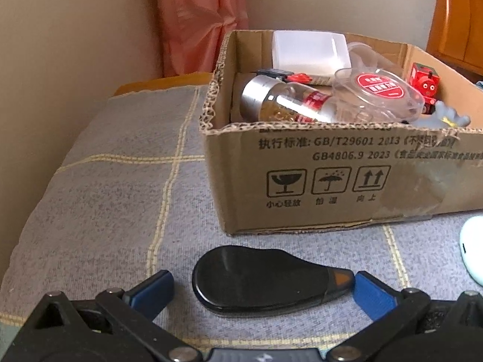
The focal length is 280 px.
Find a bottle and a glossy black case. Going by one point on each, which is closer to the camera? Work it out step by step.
Bottle: at (286, 102), depth ≈ 18.2 cm
Glossy black case: at (264, 285), depth ≈ 13.6 cm
Compare the depths: 13.6 < 18.2
Closer to the camera: glossy black case
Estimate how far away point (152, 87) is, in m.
0.328
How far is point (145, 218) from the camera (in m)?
0.179
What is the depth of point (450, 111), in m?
0.182
